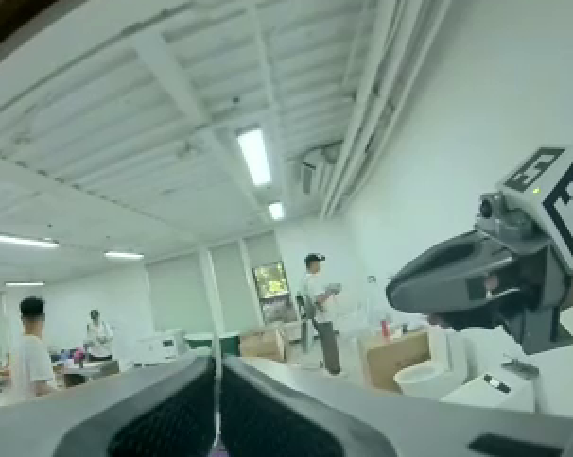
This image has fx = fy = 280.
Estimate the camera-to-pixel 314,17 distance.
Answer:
It's 5.1 feet away.
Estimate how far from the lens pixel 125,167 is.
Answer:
Depth: 8.3 feet.
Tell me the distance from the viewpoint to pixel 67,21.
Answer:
Looks like 2.5 feet.
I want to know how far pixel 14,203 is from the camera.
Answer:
About 7.2 feet.
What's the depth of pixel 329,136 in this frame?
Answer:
Roughly 10.8 feet.
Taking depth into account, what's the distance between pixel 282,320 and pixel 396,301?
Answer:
They're about 16.2 feet apart.
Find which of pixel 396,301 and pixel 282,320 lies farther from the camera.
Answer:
It would be pixel 282,320.
